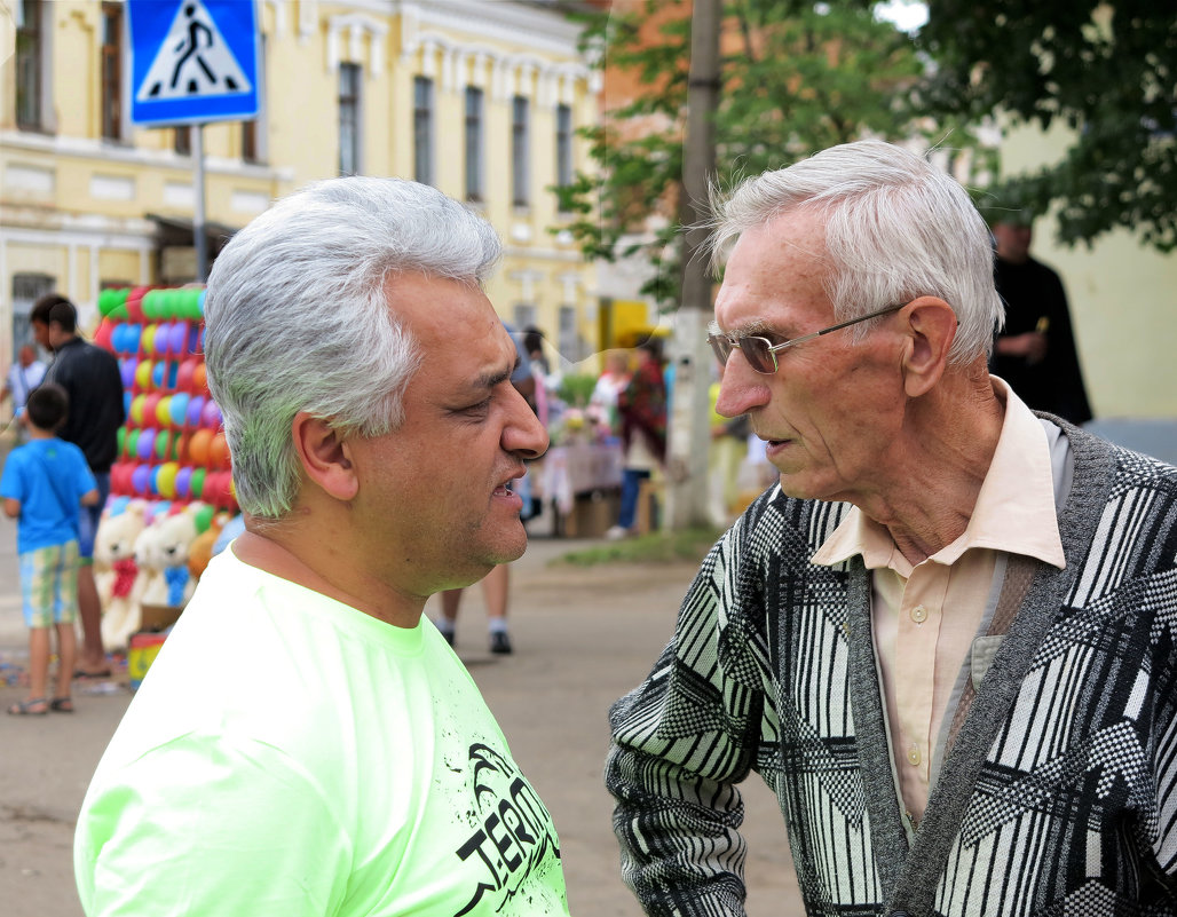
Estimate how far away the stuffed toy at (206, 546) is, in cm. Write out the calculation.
Endpoints: (227, 513), (190, 575)
True size ≈ 32.9 cm
Size in pixels = √((227 − 190)² + (575 − 513)²) = 72 px
Focal length ≈ 1580 px
Distance from the camera = focal length × true size ÷ size in pixels = 1580 × 32.9 ÷ 72 = 722.0 cm
